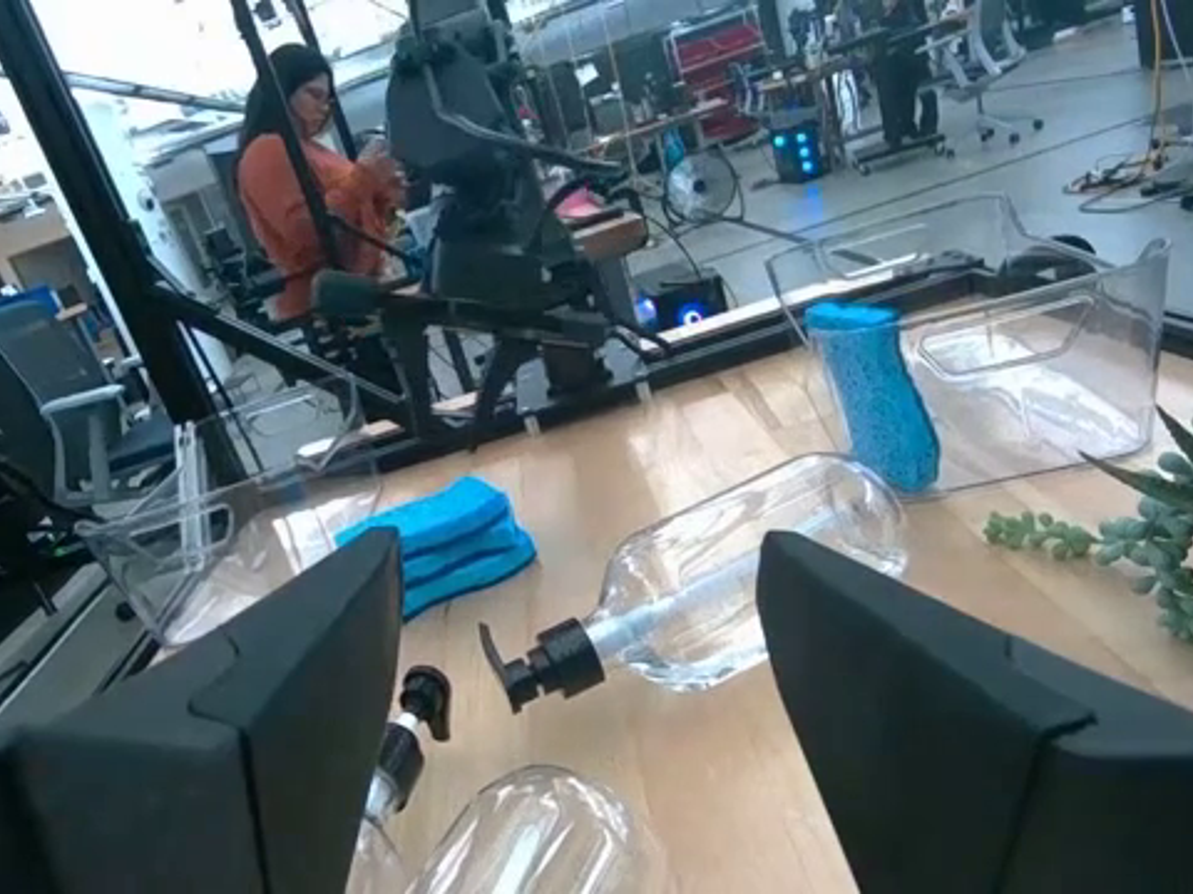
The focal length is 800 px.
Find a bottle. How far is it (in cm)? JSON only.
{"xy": [672, 629], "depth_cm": 35.3}
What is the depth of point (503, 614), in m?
0.485
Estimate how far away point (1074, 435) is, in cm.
43.3
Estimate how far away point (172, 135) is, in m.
4.013
